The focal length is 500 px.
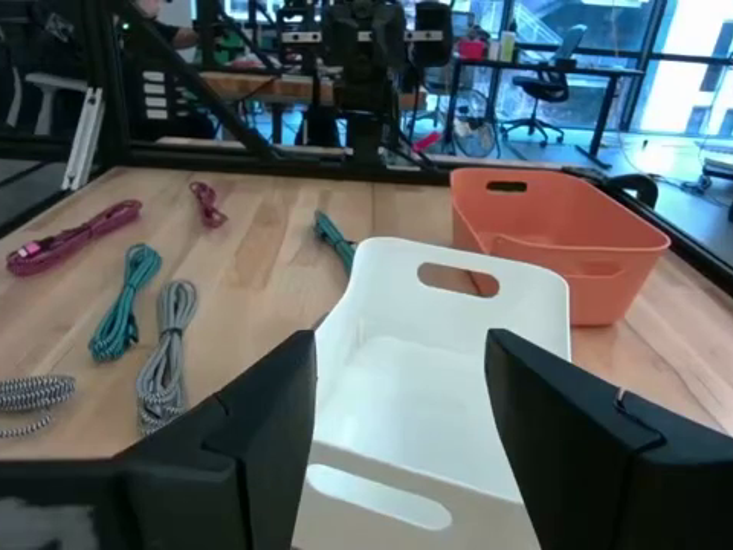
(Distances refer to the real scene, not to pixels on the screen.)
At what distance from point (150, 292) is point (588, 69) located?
477.9 cm

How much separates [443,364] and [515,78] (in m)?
4.594

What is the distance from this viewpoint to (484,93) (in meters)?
4.270

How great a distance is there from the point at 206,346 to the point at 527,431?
0.308 meters

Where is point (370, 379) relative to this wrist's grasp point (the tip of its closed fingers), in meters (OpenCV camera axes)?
(-0.008, 0.052, 0.226)

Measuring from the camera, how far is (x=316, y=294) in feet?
1.424

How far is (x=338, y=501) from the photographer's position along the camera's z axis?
20.4cm

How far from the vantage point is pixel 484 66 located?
147.82 inches

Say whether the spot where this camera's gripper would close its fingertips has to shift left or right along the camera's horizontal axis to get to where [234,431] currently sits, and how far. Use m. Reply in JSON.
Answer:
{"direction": "left", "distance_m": 0.028}

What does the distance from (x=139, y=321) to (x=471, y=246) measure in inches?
11.20

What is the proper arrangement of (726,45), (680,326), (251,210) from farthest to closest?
(726,45) → (251,210) → (680,326)

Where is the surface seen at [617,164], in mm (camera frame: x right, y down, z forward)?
(2111, -931, 4160)

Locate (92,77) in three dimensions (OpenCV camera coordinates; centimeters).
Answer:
(-36.7, -26.5, 66.2)

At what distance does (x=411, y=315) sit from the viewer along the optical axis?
36.8 cm

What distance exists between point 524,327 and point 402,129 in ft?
1.576

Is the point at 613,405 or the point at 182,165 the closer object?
the point at 613,405

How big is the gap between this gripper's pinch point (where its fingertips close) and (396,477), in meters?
0.093

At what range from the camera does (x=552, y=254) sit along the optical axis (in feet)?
1.229

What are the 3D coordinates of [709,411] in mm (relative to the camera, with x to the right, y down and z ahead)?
(231, 92, 333)

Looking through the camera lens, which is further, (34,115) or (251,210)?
(34,115)

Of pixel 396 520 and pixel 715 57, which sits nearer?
pixel 396 520

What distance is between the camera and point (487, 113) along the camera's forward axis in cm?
427.8

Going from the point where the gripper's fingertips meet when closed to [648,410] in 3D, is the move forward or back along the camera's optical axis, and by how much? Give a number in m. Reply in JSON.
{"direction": "back", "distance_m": 0.040}

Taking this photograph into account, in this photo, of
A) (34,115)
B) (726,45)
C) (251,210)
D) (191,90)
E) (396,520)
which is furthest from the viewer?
(726,45)

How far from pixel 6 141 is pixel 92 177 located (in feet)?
0.608

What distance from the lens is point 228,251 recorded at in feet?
1.624

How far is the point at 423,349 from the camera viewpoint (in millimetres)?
370
